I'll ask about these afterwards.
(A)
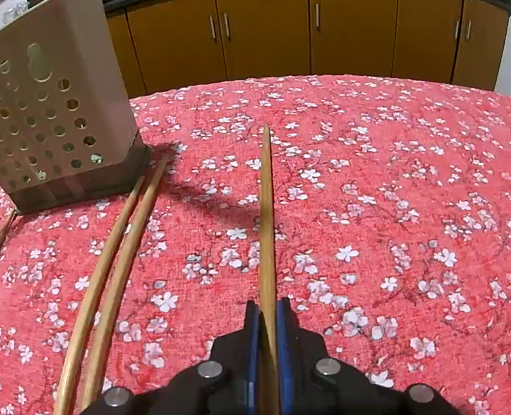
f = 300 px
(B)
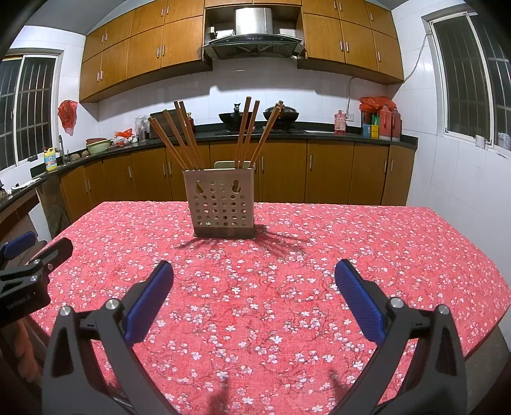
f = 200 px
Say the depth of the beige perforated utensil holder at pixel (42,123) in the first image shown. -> 15.6 centimetres
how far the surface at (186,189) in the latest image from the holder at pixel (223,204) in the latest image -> 7.8 centimetres
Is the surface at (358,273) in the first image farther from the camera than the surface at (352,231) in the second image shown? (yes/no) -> No
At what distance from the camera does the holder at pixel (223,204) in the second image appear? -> 37.3 centimetres
